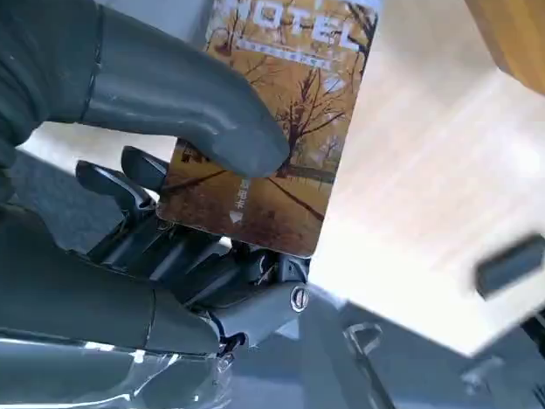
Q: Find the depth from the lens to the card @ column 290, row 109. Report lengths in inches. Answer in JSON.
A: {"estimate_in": 5.1}
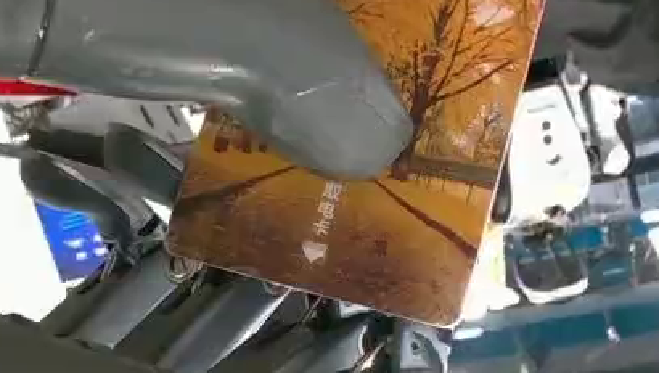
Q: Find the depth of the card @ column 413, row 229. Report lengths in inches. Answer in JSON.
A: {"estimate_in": 4.9}
